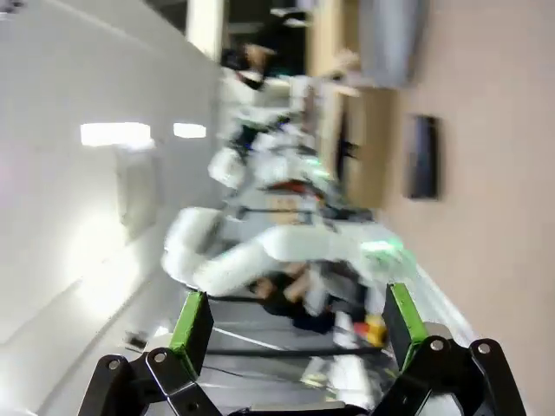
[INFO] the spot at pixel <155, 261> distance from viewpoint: 353 cm.
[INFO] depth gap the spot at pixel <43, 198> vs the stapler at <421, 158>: 129 cm.
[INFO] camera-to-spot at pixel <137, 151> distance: 294 cm.
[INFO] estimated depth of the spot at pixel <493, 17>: 21 cm.
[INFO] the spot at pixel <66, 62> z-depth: 168 cm.
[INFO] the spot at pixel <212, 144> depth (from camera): 571 cm.
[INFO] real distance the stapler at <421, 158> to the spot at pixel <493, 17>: 21 cm.
